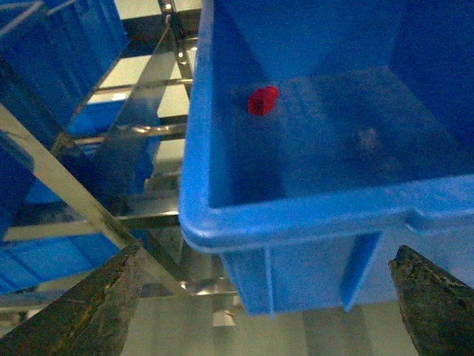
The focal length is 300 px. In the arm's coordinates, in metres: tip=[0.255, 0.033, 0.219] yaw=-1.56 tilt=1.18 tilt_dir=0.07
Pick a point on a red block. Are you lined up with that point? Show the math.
Red block: pixel (263, 100)
Where the gripper would land if lowered vertically: (286, 354)
Error right in the picture: about -0.014 m
Error up in the picture: about 0.380 m
Picture right, in the arm's axes = (cos(yaw), sin(yaw)) = (cos(-1.56), sin(-1.56)) = (0.011, -1.000)
Picture up, in the arm's axes = (-sin(yaw), cos(yaw)) = (1.000, 0.011)
Move = error right * picture right + error up * picture up = -0.014 * (0.011, -1.000) + 0.380 * (1.000, 0.011) = (0.380, 0.018) m
New position = tip + move = (0.255, 0.033) + (0.380, 0.018) = (0.635, 0.051) m
Distance to move = sqrt(0.380^2 + 0.018^2) = 0.380 m
Lined up (within 0.02 m)? 0.380 >= 0.02, so no
